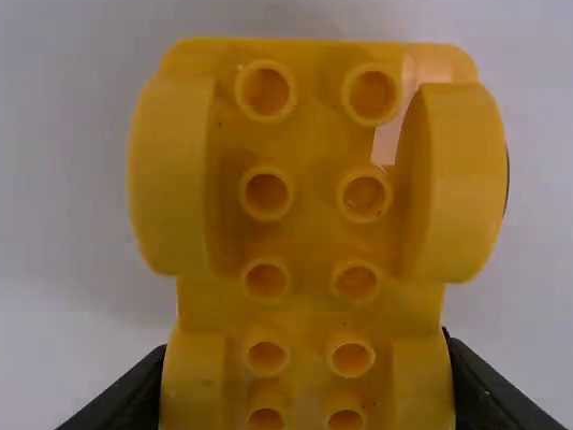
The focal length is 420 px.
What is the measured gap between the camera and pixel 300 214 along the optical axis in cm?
7.4

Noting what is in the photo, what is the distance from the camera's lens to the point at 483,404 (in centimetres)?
6.6

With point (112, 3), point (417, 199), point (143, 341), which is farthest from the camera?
point (143, 341)

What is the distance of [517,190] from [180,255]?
0.301 feet

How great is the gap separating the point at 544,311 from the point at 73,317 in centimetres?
14.9

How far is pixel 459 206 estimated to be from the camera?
6.1 centimetres

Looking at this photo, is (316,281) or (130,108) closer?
(316,281)

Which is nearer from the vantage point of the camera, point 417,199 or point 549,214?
point 417,199

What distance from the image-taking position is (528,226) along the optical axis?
11.5 cm

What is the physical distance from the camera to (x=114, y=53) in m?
0.104

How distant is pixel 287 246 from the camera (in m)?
0.075

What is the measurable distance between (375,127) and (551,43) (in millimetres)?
61

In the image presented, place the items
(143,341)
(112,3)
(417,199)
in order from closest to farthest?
(417,199) → (112,3) → (143,341)

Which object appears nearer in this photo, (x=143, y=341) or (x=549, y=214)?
(x=549, y=214)

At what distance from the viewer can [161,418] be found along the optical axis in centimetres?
7.8

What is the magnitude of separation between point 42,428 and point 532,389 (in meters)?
0.177

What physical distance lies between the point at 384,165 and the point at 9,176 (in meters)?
0.105

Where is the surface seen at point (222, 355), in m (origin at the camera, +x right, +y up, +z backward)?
(-0.012, -0.026, -0.078)

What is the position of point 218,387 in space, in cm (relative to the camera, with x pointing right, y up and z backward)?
(-1.2, -2.9, -7.2)

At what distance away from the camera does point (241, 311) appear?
8.0 cm

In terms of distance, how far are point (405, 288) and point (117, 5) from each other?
0.298 feet

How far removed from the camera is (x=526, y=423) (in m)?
0.057

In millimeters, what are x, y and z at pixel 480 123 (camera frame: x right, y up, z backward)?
(29, 14, -62)
